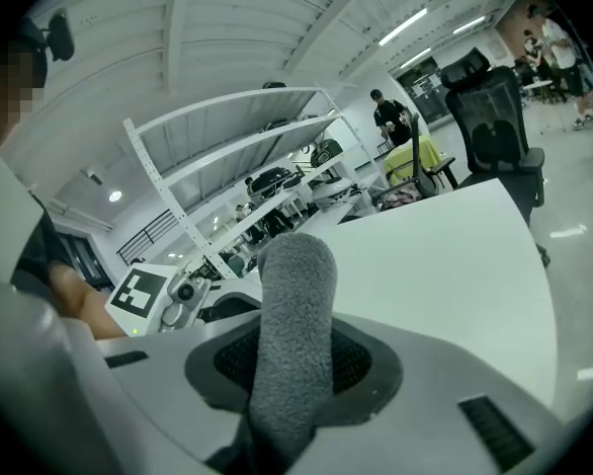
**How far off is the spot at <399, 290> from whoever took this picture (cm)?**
21.9

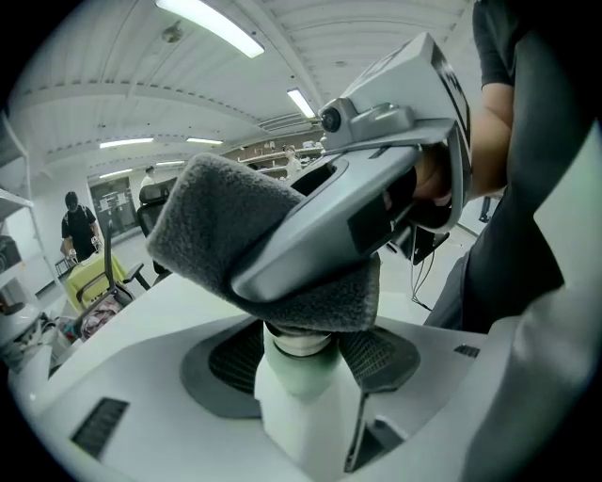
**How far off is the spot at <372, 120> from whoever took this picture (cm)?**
7.2

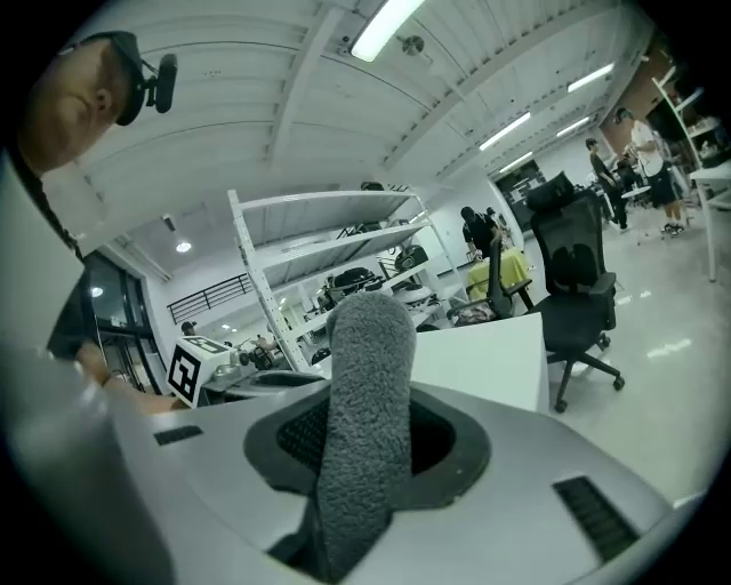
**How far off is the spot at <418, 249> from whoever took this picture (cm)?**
196.7

